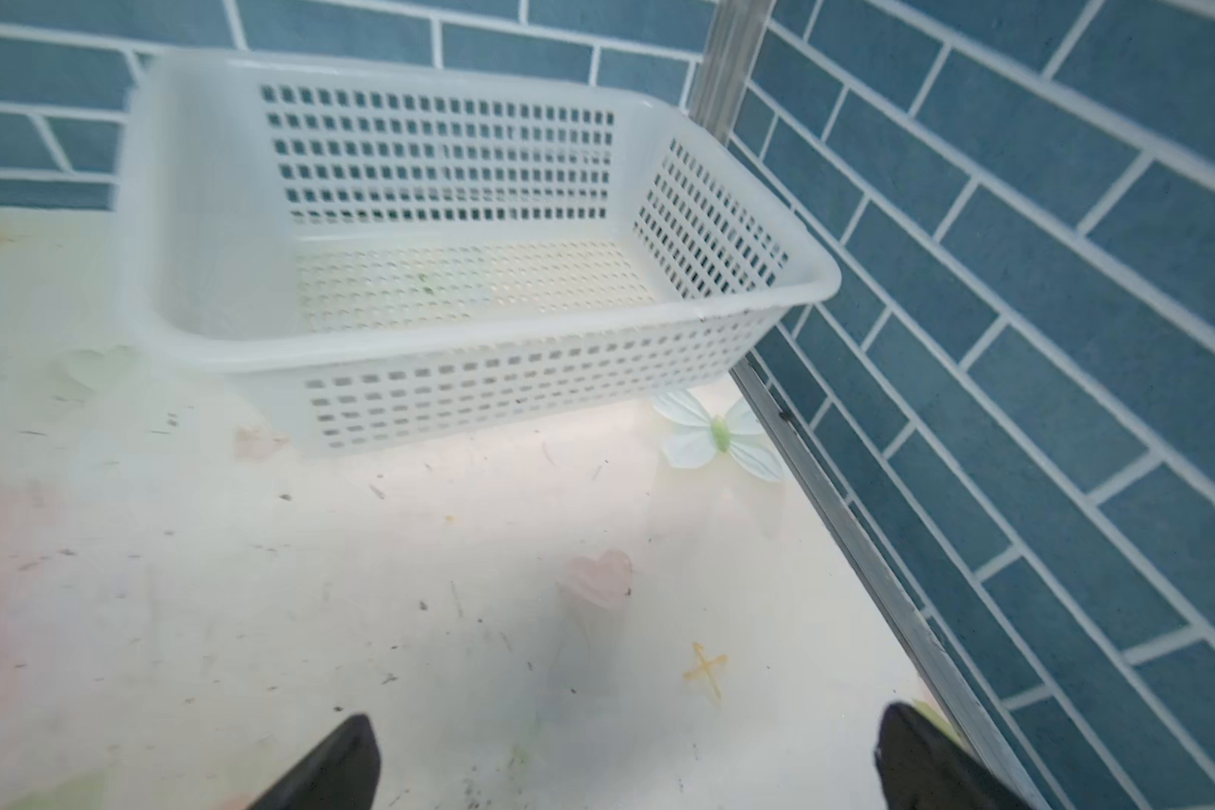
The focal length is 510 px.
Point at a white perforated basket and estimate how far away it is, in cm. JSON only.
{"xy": [436, 253], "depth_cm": 39.4}
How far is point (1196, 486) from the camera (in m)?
0.222
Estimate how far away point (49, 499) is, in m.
0.230
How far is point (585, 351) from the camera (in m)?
0.267
